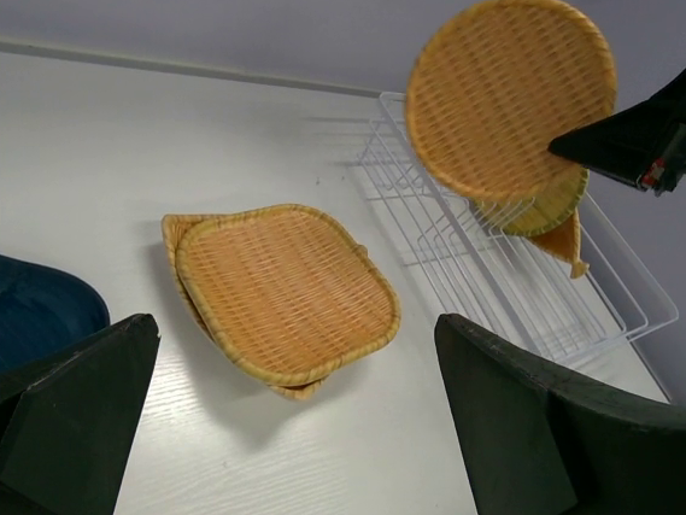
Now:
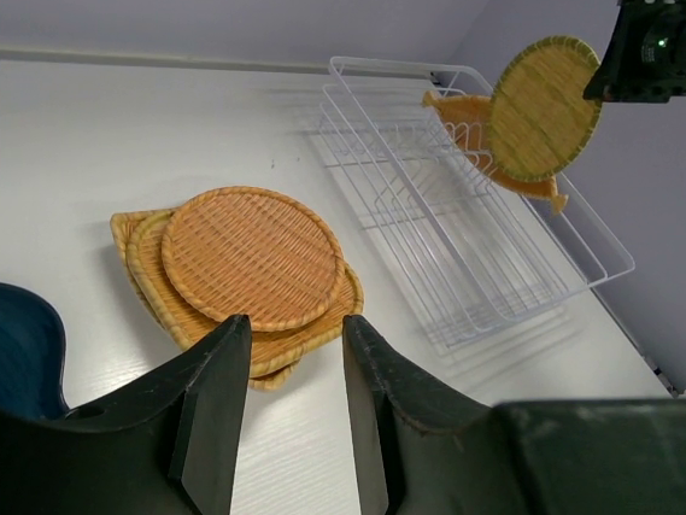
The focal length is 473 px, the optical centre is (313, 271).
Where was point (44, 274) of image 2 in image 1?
[96, 266]
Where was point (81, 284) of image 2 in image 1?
[129, 279]
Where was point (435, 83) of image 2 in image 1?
hidden
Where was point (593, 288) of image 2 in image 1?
[632, 338]
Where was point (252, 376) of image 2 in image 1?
[286, 385]
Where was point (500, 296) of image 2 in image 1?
[534, 334]
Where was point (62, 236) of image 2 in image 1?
[115, 233]
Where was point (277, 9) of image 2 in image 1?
[336, 38]
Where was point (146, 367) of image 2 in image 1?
[181, 364]
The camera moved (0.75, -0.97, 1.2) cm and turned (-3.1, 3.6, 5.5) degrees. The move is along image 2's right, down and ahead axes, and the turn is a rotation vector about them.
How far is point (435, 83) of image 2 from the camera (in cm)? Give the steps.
Match in image 1: hidden, so can't triangulate
Depth by eye ≈ 94.1 cm
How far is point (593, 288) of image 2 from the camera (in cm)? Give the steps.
Match in image 1: (632, 338)
Lens distortion: small
With the camera's turn undone = (632, 338) rotated by (3.1, -3.6, -5.5) degrees = (593, 282)
Shift in y = 282 − 288 = -6 px, too small to triangulate
Depth by eye ≈ 79.8 cm
